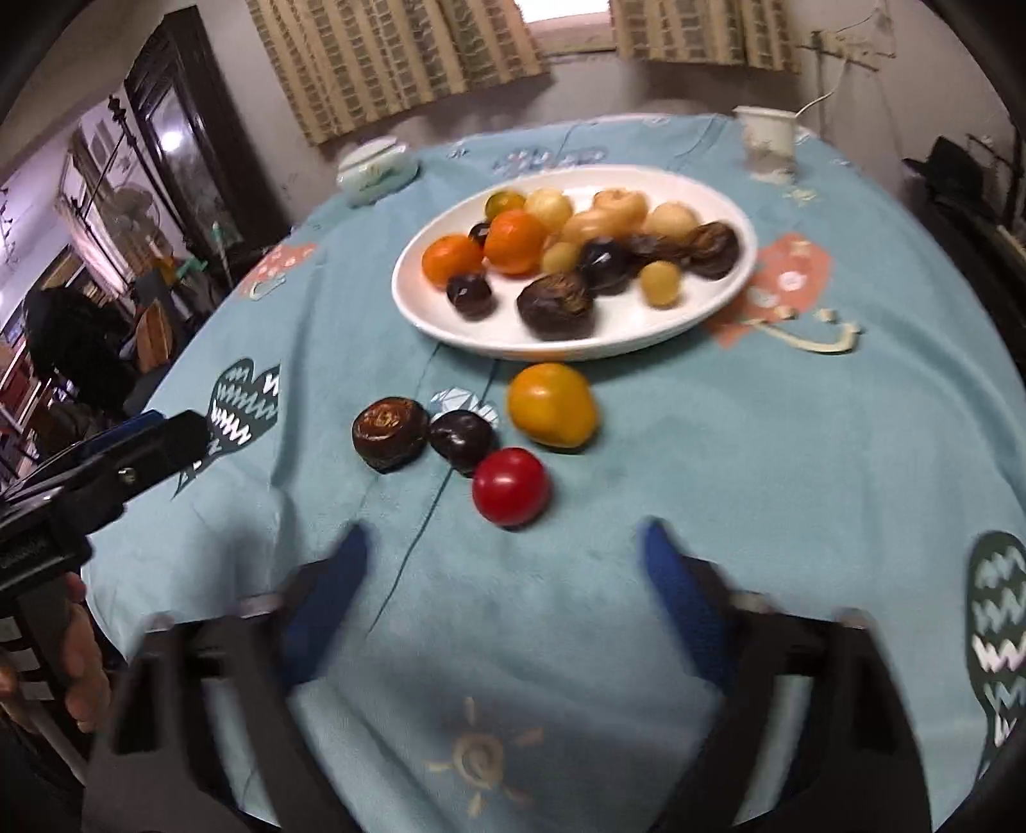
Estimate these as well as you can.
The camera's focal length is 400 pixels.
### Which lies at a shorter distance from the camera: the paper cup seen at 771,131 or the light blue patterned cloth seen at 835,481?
I'd say the light blue patterned cloth.

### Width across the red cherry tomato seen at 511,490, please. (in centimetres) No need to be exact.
Looks like 3 centimetres.

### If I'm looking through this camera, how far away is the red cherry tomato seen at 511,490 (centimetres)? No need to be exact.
Somewhere near 15 centimetres.

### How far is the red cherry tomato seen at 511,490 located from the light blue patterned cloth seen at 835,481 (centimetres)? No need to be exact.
Straight line: 14 centimetres.

